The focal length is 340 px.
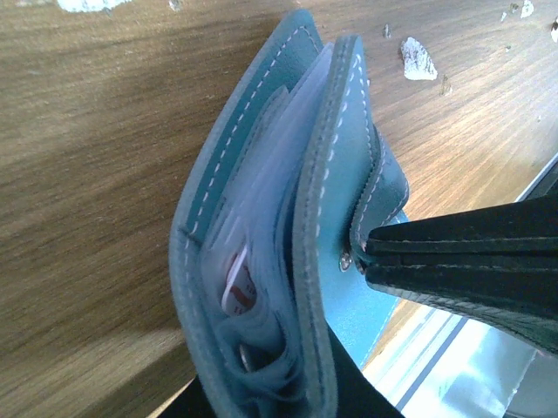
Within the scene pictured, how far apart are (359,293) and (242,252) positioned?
5.7 cm

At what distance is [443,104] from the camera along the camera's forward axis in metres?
0.14

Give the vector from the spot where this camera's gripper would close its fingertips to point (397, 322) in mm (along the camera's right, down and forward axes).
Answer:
(61, 23, 82)

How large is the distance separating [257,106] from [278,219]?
24mm

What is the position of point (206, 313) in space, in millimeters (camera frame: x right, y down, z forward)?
(-12, 18, 60)

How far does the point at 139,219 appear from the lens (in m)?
0.07

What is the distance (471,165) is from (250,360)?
0.17 metres

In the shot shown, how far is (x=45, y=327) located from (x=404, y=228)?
0.244ft

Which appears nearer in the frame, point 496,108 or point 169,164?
point 169,164

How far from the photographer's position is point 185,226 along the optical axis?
0.06 metres

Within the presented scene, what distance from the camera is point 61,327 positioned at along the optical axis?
65 millimetres

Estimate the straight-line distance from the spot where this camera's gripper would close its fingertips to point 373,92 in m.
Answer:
0.08

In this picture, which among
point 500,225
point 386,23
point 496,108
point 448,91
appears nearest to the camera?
point 500,225

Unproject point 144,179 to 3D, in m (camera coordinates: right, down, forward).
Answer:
(-0.027, -0.007, 0.068)

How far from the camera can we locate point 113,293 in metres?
0.07

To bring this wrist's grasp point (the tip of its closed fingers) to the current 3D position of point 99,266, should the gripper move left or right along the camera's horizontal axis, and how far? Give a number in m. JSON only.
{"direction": "left", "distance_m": 0.036}

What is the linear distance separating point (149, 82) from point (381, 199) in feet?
0.21

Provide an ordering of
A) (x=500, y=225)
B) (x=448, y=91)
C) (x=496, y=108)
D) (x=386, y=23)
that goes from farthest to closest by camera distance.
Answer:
1. (x=496, y=108)
2. (x=448, y=91)
3. (x=386, y=23)
4. (x=500, y=225)

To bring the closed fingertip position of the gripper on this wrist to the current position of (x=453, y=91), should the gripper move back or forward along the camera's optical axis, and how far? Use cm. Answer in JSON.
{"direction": "forward", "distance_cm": 5.3}

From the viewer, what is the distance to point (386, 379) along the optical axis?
190 millimetres

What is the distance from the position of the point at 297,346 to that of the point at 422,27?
4.59 inches

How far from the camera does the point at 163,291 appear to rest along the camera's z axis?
3.09 inches

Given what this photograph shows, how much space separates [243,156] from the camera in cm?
6.9

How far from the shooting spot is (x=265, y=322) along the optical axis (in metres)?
0.06

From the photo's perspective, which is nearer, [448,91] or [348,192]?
[348,192]

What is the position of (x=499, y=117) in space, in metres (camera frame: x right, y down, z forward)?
(0.129, -0.055, 0.197)
